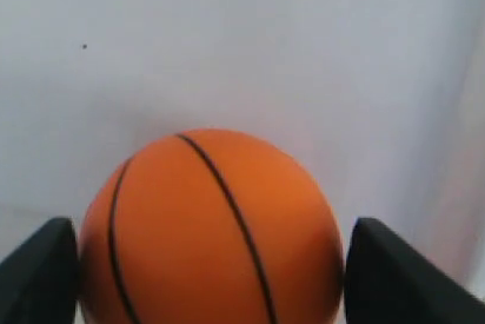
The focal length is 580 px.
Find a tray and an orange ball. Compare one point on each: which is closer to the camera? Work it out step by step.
Tray: pixel (55, 10), depth ≈ 15.4 cm
Orange ball: pixel (212, 248), depth ≈ 10.4 cm
Compare the depths: 10.4 < 15.4
Closer to the camera: orange ball
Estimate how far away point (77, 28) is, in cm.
15.5
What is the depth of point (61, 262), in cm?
10.4
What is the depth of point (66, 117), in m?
0.160
